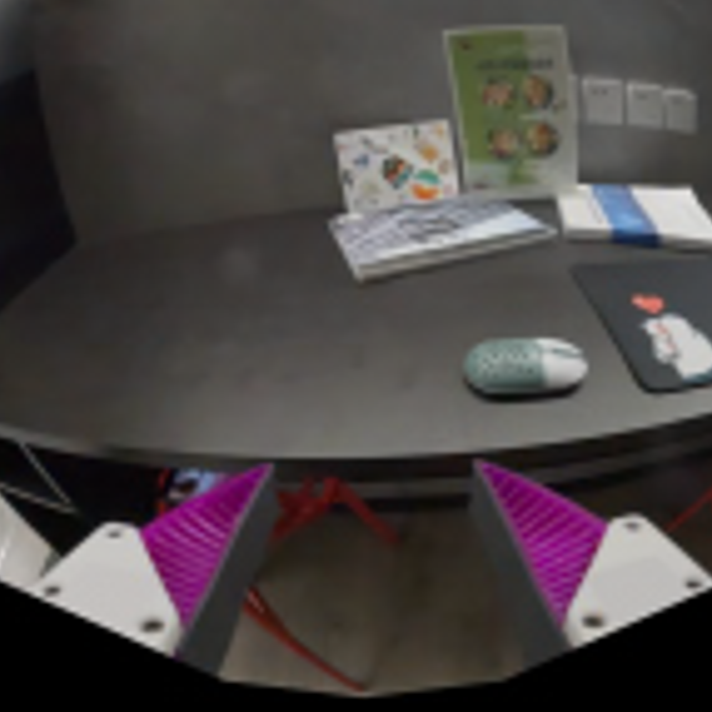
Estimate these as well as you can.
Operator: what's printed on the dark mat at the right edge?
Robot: it has a white cartoon animal with a red heart above it.
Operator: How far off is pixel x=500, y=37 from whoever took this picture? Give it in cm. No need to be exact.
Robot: 53 cm
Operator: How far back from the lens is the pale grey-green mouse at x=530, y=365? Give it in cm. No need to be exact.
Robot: 34 cm
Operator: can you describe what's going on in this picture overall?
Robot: a two-fingered gripper is facing a curved dark tabletop against a grey wall. a few printed items sit towards the back, with a computer mouse and a mat nearer the front right. some red legs or bars can be seen on the floor below.
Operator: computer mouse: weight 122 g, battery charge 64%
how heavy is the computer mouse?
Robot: 122 g
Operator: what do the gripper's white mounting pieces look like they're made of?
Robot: they look like they're made of hard plastic.
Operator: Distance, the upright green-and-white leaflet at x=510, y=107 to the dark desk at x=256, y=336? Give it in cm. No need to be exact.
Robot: 55 cm
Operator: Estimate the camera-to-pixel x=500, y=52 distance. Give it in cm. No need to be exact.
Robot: 55 cm
